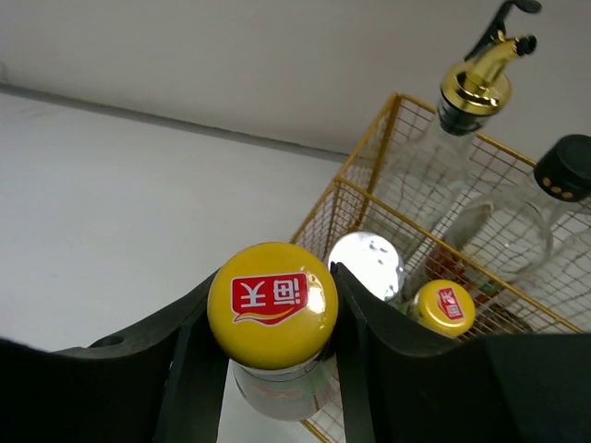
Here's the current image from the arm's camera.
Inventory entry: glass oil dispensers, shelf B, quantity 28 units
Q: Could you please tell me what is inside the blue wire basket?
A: The wire basket is actually gold, and it holds glass bottles and smaller lidded containers.
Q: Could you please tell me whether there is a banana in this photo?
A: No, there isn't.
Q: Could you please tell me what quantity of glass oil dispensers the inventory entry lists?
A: The entry lists 28 units.
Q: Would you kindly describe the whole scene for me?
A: A black gripper is holding a container with a yellow lid and a red label over a white surface. Beside it is a gold wire basket holding glass bottles and smaller lidded containers. A plain, pale wall is in the background.
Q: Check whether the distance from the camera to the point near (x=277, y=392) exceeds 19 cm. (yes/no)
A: no
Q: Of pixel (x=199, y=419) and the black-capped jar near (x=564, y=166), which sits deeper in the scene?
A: the black-capped jar near (x=564, y=166)
